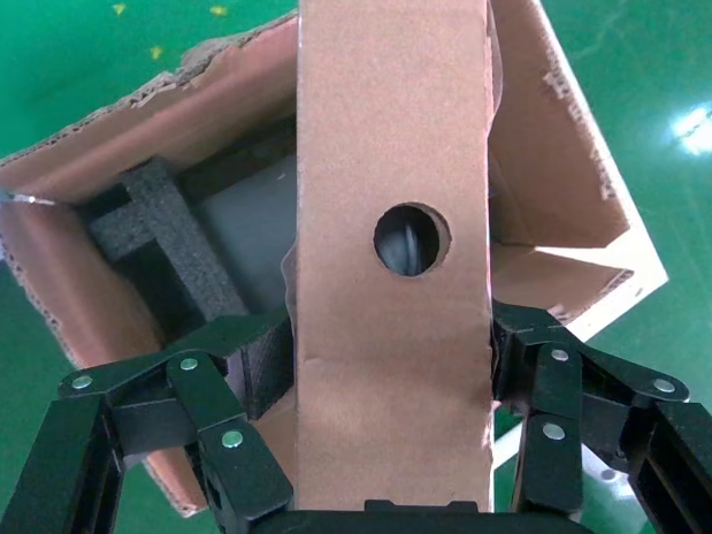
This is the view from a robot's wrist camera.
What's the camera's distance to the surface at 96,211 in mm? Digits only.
499
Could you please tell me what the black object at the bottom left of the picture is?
A robot gripper finger
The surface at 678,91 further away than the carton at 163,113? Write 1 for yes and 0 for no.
1
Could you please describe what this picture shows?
A black robotic gripper holds a brown cardboard piece with a round hole in it, above an open cardboard box with dark foam inside on a shiny green floor.
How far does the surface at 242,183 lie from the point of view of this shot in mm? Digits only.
592
